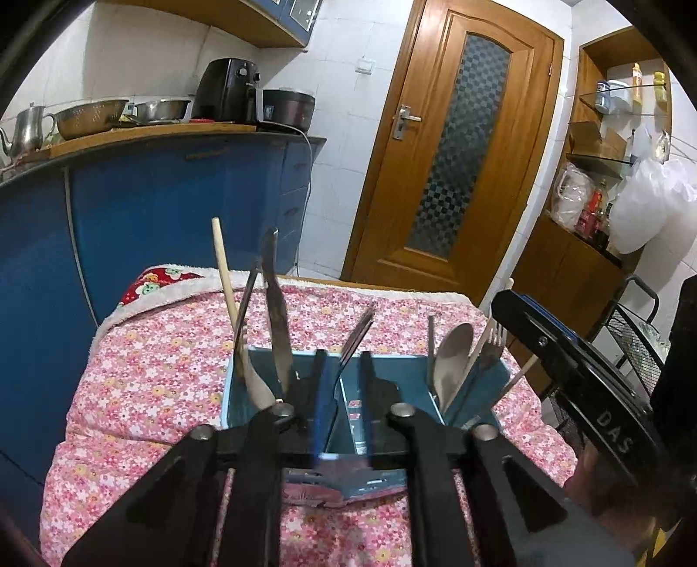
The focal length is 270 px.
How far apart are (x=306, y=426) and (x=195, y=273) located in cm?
34.3

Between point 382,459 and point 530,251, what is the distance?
1.403 metres

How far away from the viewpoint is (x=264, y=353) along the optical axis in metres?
0.144

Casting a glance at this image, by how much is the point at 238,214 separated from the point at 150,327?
25.18 inches

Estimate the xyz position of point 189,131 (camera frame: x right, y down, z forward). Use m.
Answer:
(-0.337, -0.340, 0.422)

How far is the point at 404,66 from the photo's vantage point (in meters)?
0.951

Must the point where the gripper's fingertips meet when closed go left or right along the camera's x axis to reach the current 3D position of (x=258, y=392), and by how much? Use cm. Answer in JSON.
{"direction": "left", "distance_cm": 4.4}

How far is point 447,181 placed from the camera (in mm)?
1215

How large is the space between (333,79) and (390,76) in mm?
299

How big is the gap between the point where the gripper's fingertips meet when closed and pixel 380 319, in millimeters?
248

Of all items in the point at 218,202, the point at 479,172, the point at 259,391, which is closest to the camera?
the point at 259,391

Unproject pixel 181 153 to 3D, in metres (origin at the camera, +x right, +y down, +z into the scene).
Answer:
(-0.366, -0.301, 0.447)

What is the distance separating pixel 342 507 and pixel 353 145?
1.428 metres

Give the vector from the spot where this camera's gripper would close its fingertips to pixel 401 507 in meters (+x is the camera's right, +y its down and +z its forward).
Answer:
(0.044, 0.142, 0.033)

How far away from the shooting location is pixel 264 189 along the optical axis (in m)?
0.908

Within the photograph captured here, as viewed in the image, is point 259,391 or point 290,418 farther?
point 259,391

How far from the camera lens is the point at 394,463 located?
0.207 feet

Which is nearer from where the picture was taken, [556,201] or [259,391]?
[259,391]

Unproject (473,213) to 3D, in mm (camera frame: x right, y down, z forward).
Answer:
(661, -410, 1263)

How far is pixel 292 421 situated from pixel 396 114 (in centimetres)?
137.0

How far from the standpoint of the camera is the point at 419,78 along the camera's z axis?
960 millimetres

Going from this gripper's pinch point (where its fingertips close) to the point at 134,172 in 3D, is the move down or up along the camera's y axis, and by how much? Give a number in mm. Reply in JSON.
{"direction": "up", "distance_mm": 258}

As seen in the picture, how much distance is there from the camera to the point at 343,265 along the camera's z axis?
158.8 cm

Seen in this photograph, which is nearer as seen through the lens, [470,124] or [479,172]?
[470,124]

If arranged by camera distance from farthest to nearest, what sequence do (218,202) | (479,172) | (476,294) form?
(476,294) > (479,172) > (218,202)

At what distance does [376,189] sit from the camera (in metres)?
1.290

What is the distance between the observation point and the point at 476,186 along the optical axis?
1.191m
